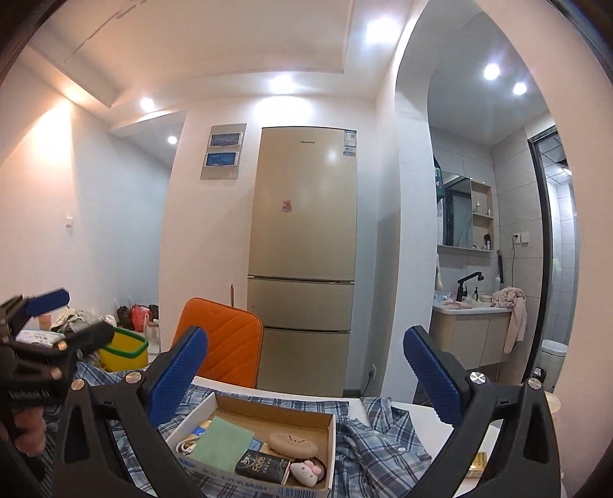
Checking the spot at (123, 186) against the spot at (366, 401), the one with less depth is the spot at (366, 401).
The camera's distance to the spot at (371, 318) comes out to 5.3 ft.
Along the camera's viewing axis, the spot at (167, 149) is 8.3 ft out.
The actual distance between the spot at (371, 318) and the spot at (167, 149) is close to 10.4 ft.
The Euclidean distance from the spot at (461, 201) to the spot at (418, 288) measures 3.3 ft.
